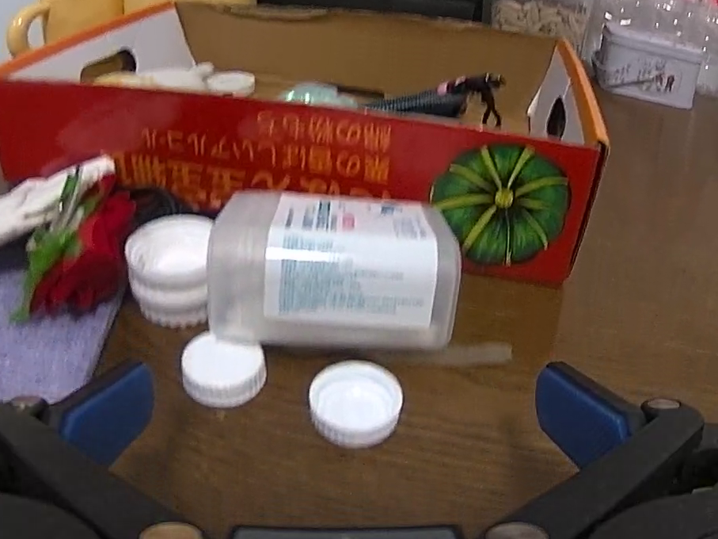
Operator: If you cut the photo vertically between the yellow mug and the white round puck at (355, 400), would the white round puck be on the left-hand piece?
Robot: No.
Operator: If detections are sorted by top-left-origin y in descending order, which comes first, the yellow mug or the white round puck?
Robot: The white round puck.
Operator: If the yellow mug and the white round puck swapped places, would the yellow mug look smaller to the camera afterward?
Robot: No.
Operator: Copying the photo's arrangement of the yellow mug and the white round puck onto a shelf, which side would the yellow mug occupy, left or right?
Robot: Left.
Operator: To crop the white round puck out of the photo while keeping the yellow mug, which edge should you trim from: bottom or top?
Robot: Bottom.
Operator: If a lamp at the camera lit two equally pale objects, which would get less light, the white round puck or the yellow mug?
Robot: The yellow mug.
